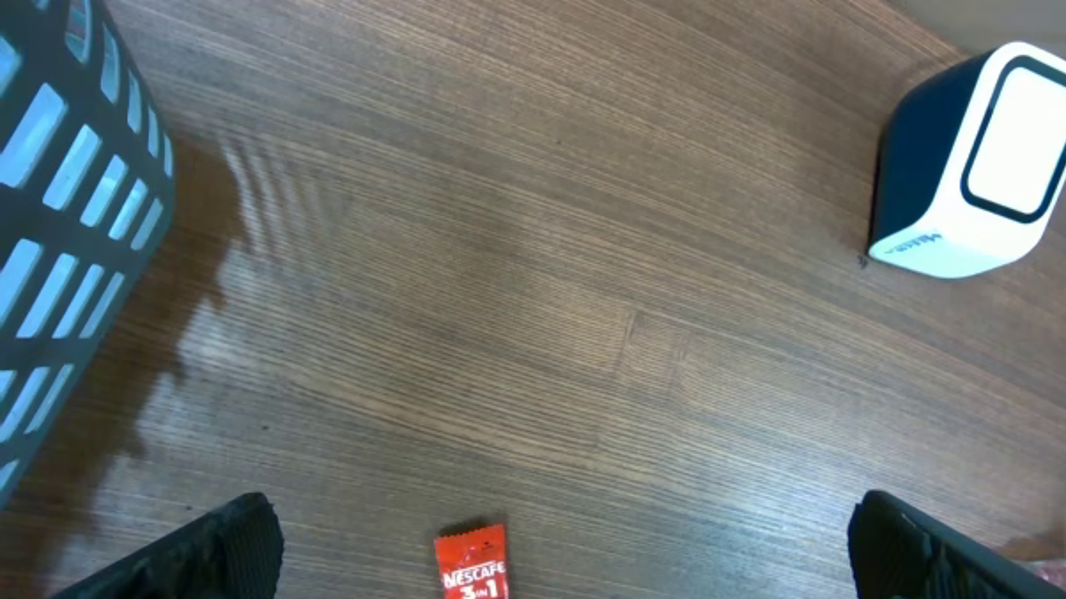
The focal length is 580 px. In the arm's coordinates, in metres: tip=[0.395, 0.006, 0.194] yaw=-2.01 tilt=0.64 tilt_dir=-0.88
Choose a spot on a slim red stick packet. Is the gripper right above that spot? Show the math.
Slim red stick packet: at (470, 552)
Where the gripper would land: (443, 431)
Gap right in the image ≈ 0.014 m
Gap up in the image ≈ -0.059 m
Image right, in the arm's axes = (cos(yaw), sin(yaw)) = (cos(-2.01), sin(-2.01)) = (-0.425, -0.905)
Image up, in the arm's axes = (-sin(yaw), cos(yaw)) = (0.905, -0.425)
Move = gap right × image right + gap up × image up = 0.014 × (-0.425, -0.905) + (-0.059) × (0.905, -0.425) = (-0.059, 0.012) m
Goal = tip + move = (0.395, 0.006) + (-0.059, 0.012) = (0.336, 0.018) m
Distance to move = √((-0.059)² + 0.012²) = 0.060 m
Lined up (within 0.02 m)? 0.060 ≥ 0.02, so no
